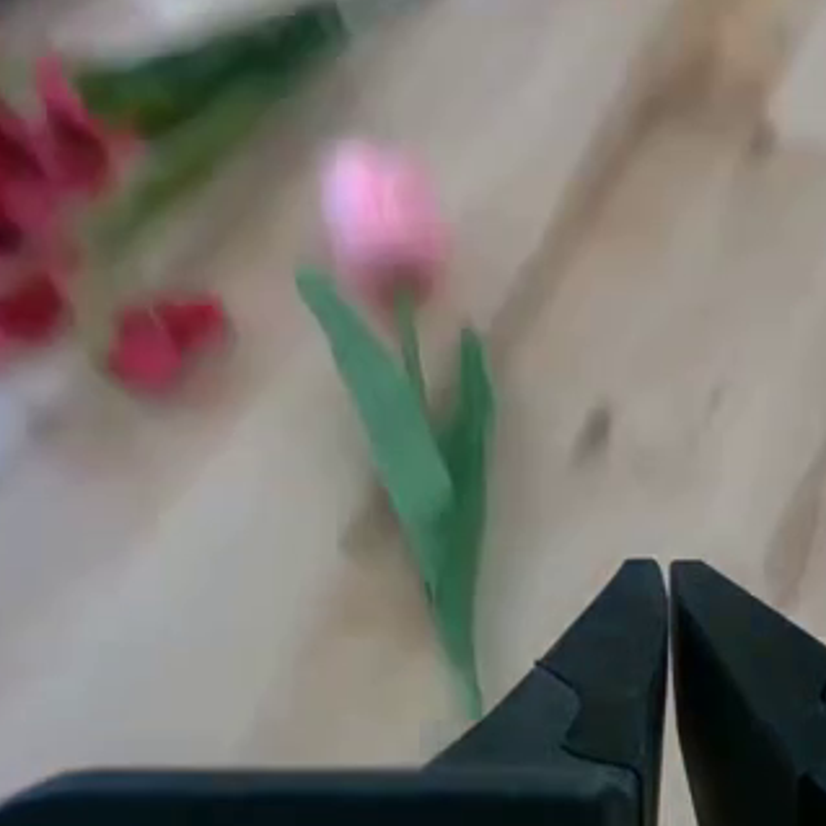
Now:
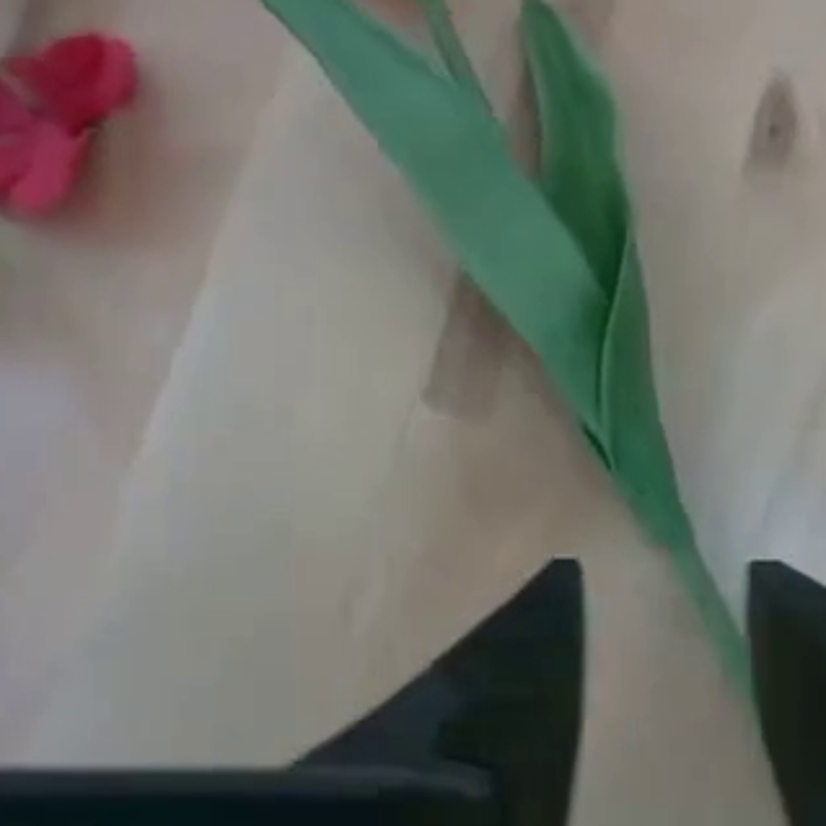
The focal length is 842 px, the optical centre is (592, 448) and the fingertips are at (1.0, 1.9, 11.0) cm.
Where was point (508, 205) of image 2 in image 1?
[413, 443]
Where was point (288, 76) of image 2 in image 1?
[309, 344]
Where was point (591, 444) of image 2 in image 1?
[426, 591]
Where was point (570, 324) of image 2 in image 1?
[433, 519]
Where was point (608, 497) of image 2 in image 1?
[431, 630]
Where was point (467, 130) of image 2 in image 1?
[401, 400]
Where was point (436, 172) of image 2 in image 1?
[377, 415]
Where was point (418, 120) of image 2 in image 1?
[375, 385]
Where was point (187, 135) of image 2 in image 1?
[244, 361]
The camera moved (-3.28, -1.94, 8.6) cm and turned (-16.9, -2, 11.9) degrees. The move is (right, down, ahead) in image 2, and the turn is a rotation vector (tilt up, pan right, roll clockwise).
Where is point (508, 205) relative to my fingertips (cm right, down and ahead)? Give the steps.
Match in image 1: (413, 443)
Lens distortion: small
Without the rotation = (413, 443) rotated by (16.9, 2, -11.9) degrees = (413, 226)
Parallax in x = 413 - 508 = -95 px
Pixels from centre = 413 - 592 = -179 px
Depth = (focal length * move right - pixels from centre * move ahead) / parallax = (842 * (-3.28) - (-179) * 8.6) / (-95) = (-2761.76 - (-1539.4)) / (-95) = -1222.36 / (-95) = 12.9 cm
Right of the camera = (x - centre x) * depth / focal length = (508 - 592) * 12.9 / 842 = -1.3 cm
Down from the camera = (y - centre y) * depth / focal length = (205 - 448) * 12.9 / 842 = -3.7 cm
From the fingertips = (right, down, depth) - fingertips = (-1.3, -3.7, 12.9) - (1.0, 1.9, 11.0) = (-2.3, -5.6, 1.9) cm
Is that point where the fingertips would close? no
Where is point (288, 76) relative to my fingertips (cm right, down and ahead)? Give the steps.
Match in image 1: (309, 344)
Lens distortion: small
Without the rotation = (309, 344) rotated by (16.9, 2, -11.9) degrees = (279, 143)
Parallax in y = 143 - 76 = 67 px
Pixels from centre = 143 - 448 = -305 px
Depth = (focal length * move down - pixels from centre * move ahead) / parallax = (842 * (-1.94) - (-305) * 8.6) / 67 = (-1633.48 - (-2623)) / 67 = 989.52 / 67 = 14.8 cm
Right of the camera = (x - centre x) * depth / focal length = (288 - 592) * 14.8 / 842 = -5.3 cm
Down from the camera = (y - centre y) * depth / focal length = (76 - 448) * 14.8 / 842 = -6.5 cm
From the fingertips = (right, down, depth) - fingertips = (-5.3, -6.5, 14.8) - (1.0, 1.9, 11.0) = (-6.3, -8.4, 3.8) cm
Is that point where the fingertips would close? no
